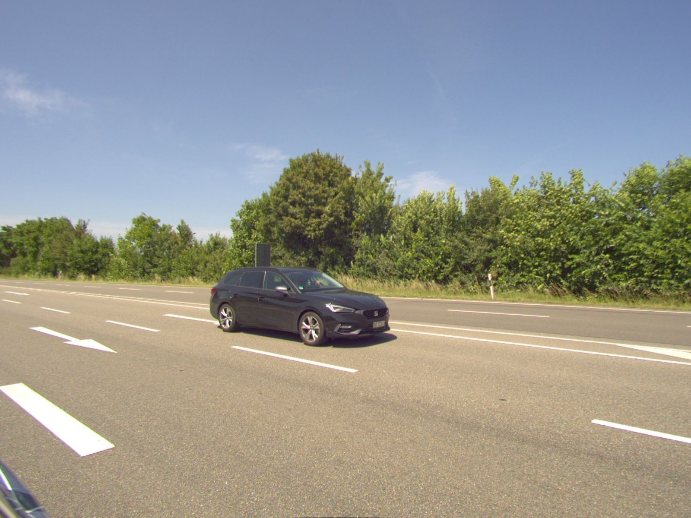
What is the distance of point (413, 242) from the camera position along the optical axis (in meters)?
24.8

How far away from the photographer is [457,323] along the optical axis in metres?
10.9

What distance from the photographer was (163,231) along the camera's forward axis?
46107 mm

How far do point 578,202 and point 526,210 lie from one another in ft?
7.85

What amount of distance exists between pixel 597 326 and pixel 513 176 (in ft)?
55.0

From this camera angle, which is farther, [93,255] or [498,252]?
[93,255]

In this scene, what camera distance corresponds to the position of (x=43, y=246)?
62.7 meters

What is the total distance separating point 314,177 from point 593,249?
16.7 metres

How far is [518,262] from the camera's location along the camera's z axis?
20.3 meters

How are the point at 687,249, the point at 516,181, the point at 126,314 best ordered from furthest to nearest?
the point at 516,181, the point at 687,249, the point at 126,314

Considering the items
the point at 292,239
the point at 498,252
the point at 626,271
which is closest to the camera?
the point at 626,271

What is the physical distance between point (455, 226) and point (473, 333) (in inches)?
581

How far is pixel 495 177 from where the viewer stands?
24912 mm

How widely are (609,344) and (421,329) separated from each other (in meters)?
3.64

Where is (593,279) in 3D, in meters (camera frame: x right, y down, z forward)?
(10.16, 0.80, 17.79)

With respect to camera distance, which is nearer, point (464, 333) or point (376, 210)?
point (464, 333)

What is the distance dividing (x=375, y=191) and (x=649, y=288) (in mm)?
14752

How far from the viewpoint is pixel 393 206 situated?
29.0m

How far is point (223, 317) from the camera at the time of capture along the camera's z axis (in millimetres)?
9582

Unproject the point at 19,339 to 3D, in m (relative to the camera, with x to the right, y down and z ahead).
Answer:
(-6.82, 1.64, 8.96)

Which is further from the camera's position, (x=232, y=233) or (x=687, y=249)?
(x=232, y=233)

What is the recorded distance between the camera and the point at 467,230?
22.9 meters

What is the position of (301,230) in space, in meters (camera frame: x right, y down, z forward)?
(-2.84, -1.82, 27.96)
